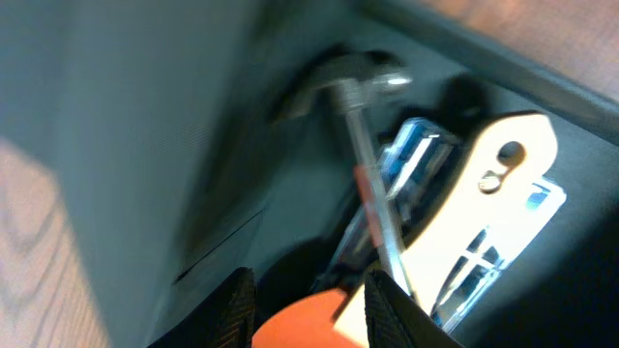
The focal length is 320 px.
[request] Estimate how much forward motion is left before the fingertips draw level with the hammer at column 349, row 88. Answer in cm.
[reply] That'd be 6.3 centimetres.
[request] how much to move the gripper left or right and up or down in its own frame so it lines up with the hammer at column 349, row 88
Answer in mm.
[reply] You'd move 17 millimetres to the right and 47 millimetres up.
